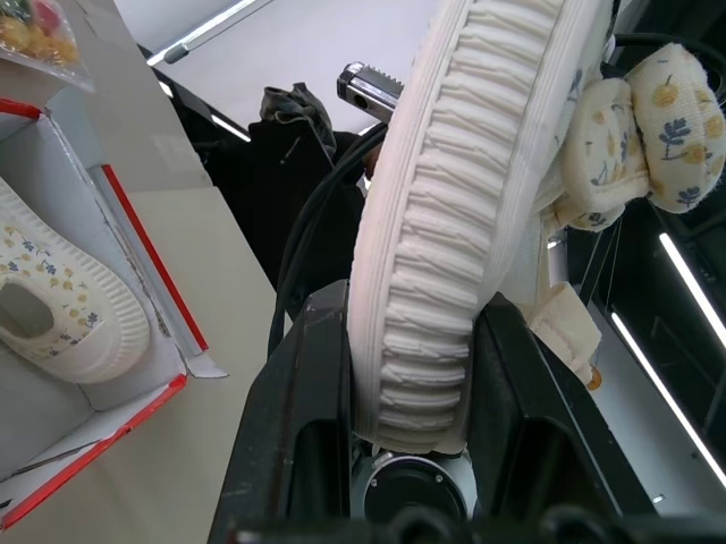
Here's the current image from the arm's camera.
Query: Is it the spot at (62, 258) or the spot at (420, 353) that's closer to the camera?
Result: the spot at (420, 353)
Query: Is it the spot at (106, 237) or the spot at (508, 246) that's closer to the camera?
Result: the spot at (508, 246)
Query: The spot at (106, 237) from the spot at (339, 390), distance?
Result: 261 millimetres
